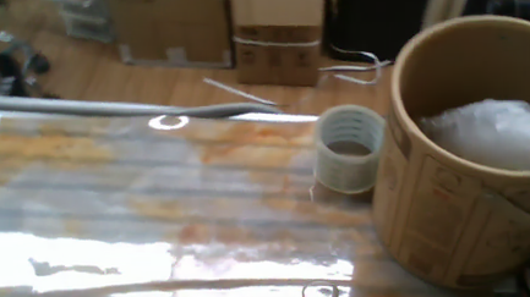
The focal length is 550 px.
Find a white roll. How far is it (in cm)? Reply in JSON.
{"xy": [349, 126], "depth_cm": 70.5}
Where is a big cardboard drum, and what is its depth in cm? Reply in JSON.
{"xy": [466, 214], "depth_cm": 49.6}
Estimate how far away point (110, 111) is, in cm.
74.4
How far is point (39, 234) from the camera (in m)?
0.627
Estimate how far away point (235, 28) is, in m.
1.788
